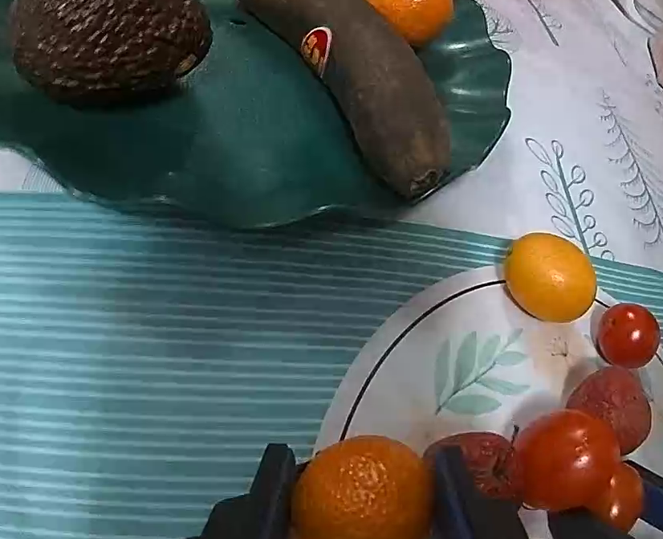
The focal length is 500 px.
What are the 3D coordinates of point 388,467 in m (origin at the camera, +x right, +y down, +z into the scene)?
(0.012, 0.043, 0.100)

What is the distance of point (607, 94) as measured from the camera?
292 mm

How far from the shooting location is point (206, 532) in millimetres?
81

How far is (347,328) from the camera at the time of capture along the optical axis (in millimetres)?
153

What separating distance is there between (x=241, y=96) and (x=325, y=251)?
0.229ft

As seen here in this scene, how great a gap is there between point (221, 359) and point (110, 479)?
0.047 meters

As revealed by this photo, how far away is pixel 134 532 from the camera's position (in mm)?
108

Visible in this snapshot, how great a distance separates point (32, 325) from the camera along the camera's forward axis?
0.409 feet

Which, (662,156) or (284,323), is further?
(662,156)

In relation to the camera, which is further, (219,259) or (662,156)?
(662,156)

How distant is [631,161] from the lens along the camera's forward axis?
261 millimetres

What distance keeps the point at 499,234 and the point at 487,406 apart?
72 millimetres

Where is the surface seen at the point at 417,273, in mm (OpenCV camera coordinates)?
(30, 1, 170)

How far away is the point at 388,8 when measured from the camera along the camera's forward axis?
19.6cm

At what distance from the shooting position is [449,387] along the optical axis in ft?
0.504

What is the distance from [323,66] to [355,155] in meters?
0.037

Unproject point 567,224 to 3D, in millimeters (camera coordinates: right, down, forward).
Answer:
(108, -23, 209)

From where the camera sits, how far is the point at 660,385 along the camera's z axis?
18.5cm

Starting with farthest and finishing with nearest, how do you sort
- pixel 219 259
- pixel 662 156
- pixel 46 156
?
1. pixel 662 156
2. pixel 219 259
3. pixel 46 156

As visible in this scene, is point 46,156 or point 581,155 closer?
point 46,156

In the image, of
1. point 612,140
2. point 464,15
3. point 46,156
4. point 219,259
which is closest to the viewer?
point 46,156

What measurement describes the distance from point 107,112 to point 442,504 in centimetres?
16.1

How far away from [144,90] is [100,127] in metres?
0.020
